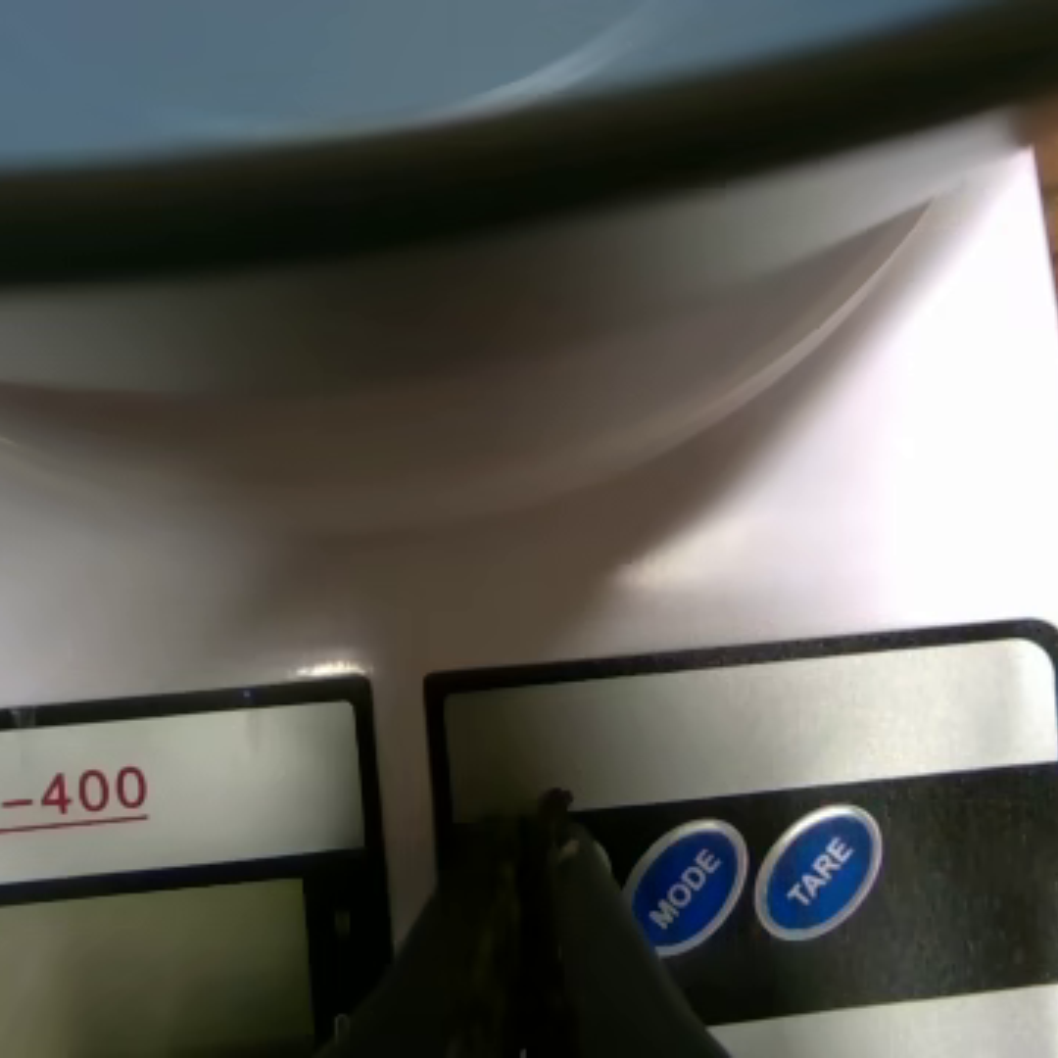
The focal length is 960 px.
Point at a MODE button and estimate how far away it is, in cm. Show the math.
Position in the image: (683, 880)
Edge pixels: (653, 847), (724, 918)
Size in the image = √((724 − 653)² + (918 − 847)²) = 100 px
Actual size ≈ 1.0 cm
Distance from the camera = focal length × actual size ÷ size in the image = 960 × 1.0 ÷ 100 = 9.6 cm
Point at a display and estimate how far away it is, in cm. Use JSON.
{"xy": [39, 971], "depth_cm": 9.3}
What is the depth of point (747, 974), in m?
0.098
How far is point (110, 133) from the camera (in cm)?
10.6
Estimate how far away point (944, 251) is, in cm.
10.5
